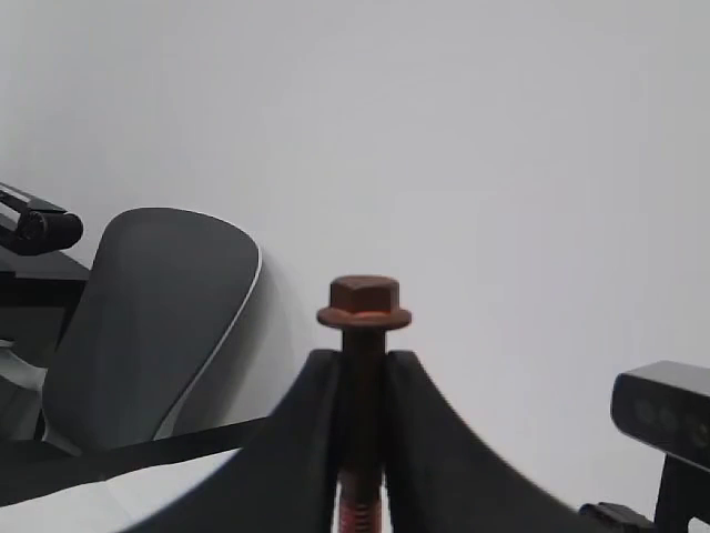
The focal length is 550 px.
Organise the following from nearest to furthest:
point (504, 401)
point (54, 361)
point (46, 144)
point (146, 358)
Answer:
point (504, 401) → point (146, 358) → point (54, 361) → point (46, 144)

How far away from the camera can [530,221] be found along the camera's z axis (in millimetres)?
757

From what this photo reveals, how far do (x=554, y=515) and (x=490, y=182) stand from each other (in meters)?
0.759

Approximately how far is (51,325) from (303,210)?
75.8 cm

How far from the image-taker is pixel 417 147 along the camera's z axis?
2.829ft

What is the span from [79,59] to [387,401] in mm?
1641

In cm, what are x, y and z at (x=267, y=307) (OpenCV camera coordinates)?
(-16.5, 12.0, 102.4)

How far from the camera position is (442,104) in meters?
0.844

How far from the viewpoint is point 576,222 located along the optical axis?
0.724 metres

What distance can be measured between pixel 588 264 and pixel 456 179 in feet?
0.732

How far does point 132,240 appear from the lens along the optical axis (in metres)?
1.157

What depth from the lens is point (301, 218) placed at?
990 millimetres

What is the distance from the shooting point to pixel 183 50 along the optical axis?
3.989 feet

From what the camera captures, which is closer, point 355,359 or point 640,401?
point 355,359

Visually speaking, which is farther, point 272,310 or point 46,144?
point 46,144

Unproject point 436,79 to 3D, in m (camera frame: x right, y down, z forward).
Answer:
(0.125, -0.254, 0.853)

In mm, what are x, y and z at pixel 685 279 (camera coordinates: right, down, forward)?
(388, 43, 652)

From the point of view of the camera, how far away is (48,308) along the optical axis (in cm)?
129.8

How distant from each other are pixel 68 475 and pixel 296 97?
695 millimetres

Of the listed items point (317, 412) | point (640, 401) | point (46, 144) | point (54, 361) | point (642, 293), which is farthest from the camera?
point (46, 144)

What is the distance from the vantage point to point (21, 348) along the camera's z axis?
1244 mm

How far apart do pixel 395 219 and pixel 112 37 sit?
38.20 inches
